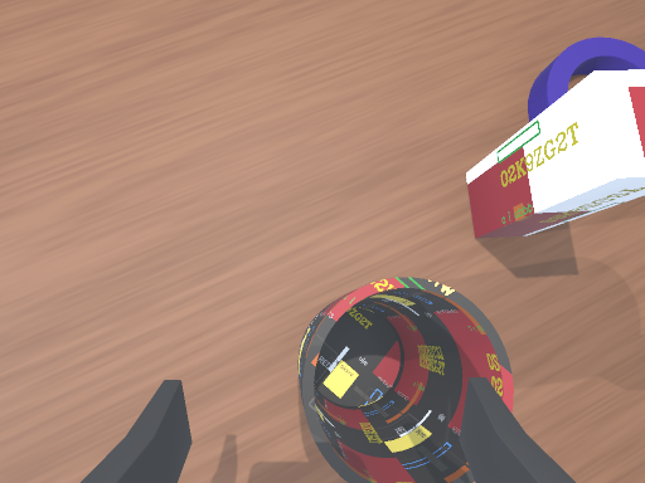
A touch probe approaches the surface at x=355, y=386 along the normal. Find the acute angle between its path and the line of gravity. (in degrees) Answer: 0 deg
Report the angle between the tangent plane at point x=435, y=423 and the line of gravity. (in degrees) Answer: 1 deg
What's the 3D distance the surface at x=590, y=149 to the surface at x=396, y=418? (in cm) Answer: 16.4 centimetres
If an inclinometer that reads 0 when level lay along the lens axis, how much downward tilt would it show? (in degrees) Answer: 78 deg
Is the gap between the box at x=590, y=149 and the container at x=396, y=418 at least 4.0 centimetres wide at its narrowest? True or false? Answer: True
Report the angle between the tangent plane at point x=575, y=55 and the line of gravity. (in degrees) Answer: 89 deg
